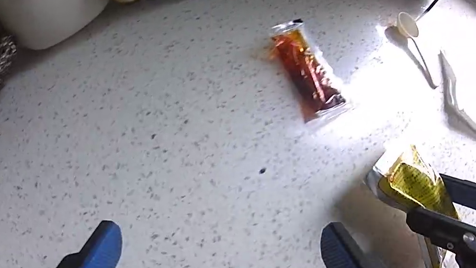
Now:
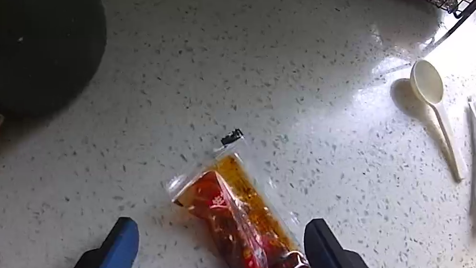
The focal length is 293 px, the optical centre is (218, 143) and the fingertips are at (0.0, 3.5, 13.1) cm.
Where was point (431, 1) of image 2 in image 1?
out of view
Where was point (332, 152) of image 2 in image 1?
[350, 45]
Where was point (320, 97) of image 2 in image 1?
[342, 19]
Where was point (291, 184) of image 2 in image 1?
[328, 54]
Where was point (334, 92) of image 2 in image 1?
[350, 18]
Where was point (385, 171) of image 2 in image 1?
[382, 65]
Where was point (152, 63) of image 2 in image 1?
out of view
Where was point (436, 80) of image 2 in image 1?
[414, 27]
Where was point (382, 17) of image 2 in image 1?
out of view
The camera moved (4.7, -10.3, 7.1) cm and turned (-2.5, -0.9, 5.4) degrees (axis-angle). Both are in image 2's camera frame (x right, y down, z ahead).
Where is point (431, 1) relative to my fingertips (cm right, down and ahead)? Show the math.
Same point in image 1: out of view, so can't triangulate
Depth ≈ 17.4 cm
Right of the camera ≈ 17.8 cm
Down from the camera ≈ -11.9 cm
Offset = (right, down, depth) - fingertips = (17.8, -11.9, 17.4) - (0.0, 3.5, 13.1) = (17.8, -15.4, 4.3) cm
If I closed now, would that point be between the fingertips? no
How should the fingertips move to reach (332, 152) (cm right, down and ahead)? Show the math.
Same point in image 1: (350, 45)
Lens distortion: too large to triangulate
Depth ≈ 13.7 cm
Right of the camera ≈ 5.6 cm
Down from the camera ≈ 0.5 cm
Offset = (right, down, depth) - fingertips = (5.6, 0.5, 13.7) - (0.0, 3.5, 13.1) = (5.6, -3.0, 0.6) cm
If I closed now, would that point be between the fingertips? no
